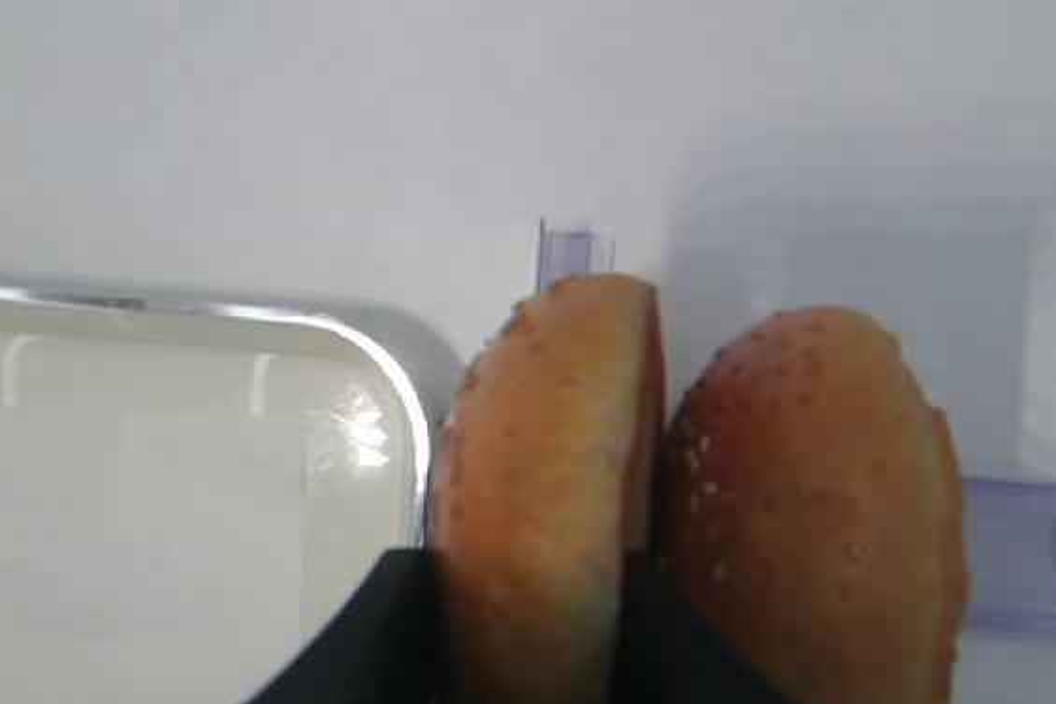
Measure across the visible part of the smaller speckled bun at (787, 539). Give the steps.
Real span ≈ 4.0 cm
Edge pixels: (662, 533), (967, 549)
Apparent span = √((967 − 662)² + (549 − 533)²) = 305 px
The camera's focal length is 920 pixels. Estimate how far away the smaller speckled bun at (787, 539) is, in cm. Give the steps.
Distance = focal length × real span ÷ apparent span = 920 × 4.0 ÷ 305 = 12.1 cm
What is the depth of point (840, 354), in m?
0.132
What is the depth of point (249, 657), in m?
0.224
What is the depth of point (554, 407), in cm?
11.6
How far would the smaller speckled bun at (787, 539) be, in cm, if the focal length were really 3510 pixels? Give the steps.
Distance = focal length × real span ÷ apparent span = 3510 × 4.0 ÷ 305 = 46.0 cm
